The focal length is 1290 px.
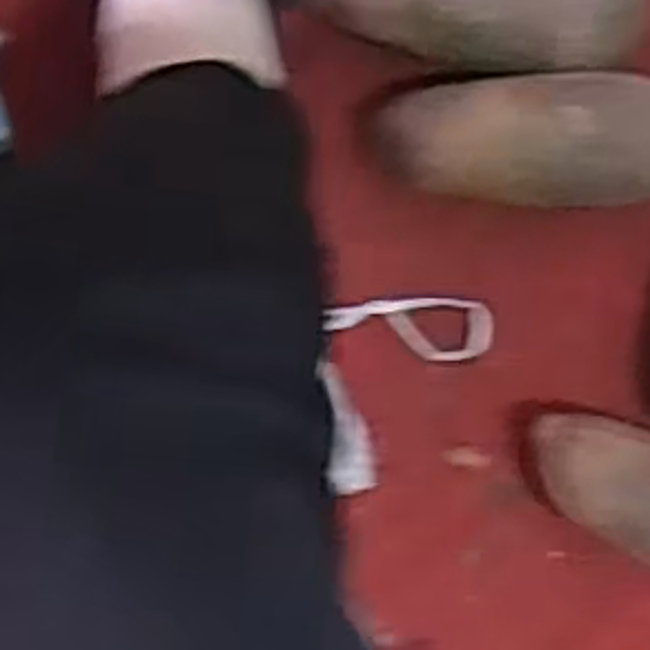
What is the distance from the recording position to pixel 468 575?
0.651m

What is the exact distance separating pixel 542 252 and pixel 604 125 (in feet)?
0.240

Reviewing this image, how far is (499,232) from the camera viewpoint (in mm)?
664

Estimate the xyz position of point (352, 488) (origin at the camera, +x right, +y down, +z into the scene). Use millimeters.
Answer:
(14, 81, 637)

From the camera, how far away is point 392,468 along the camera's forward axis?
25.69 inches

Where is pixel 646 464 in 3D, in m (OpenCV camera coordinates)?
(0.157, 0.068, 0.618)

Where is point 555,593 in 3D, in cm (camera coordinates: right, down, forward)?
(11.9, 13.8, 65.2)

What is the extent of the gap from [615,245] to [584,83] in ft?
0.295

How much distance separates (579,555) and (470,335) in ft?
0.419

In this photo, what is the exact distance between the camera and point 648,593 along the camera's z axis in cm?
65.6

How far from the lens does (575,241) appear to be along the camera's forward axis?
66.8cm

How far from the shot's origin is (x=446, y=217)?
65.9 cm

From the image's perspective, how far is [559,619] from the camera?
650 millimetres

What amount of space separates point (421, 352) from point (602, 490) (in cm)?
11.6

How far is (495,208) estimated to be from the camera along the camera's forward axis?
0.662 m

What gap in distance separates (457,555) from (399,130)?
21.6 centimetres

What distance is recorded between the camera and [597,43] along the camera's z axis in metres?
0.644

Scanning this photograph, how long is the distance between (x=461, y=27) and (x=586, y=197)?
4.12 inches
